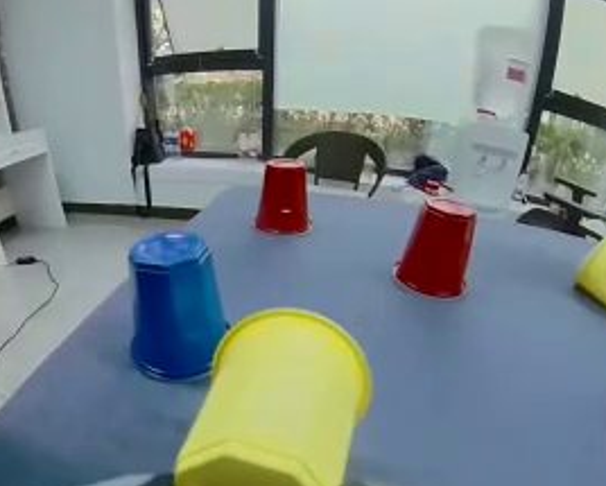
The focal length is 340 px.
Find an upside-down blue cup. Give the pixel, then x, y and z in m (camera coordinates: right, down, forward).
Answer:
(170, 308), at (-0.075, 0.036, 0.181)

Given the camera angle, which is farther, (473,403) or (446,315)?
(446,315)

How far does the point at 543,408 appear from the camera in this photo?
19.8 cm

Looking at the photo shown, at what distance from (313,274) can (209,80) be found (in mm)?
2439

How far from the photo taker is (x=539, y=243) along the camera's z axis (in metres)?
0.480

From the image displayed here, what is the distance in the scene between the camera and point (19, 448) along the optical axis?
127mm

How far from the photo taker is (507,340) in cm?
26.4

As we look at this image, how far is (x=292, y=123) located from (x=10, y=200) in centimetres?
226.3

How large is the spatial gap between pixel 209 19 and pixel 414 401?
2653 millimetres

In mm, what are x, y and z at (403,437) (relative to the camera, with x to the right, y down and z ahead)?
(61, 108, 172)

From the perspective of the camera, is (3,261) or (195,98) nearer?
(3,261)

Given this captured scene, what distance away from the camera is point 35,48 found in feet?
6.418

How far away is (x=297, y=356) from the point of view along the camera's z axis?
10.6 cm

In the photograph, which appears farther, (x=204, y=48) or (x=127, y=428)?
(x=204, y=48)

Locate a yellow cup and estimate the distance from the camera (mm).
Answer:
(274, 426), 86 mm

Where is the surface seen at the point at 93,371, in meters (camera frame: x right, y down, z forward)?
(-0.139, 0.082, 0.189)

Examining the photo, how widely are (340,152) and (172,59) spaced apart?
1394mm

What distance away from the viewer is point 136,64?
2203 millimetres

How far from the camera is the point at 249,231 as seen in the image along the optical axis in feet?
1.354
